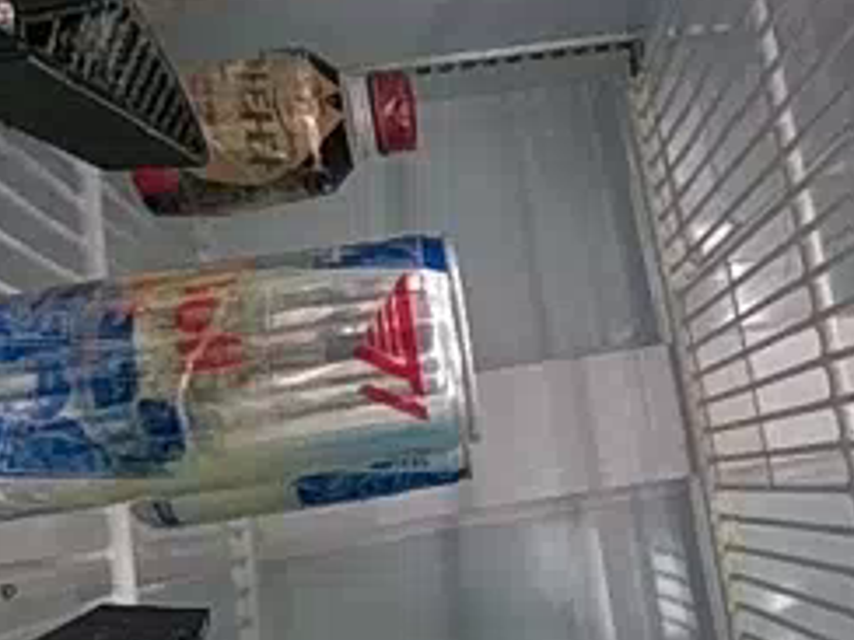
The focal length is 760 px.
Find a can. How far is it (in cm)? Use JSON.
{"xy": [232, 375], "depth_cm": 15.8}
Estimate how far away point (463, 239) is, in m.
0.493
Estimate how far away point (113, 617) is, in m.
0.162
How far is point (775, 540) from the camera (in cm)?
45.1
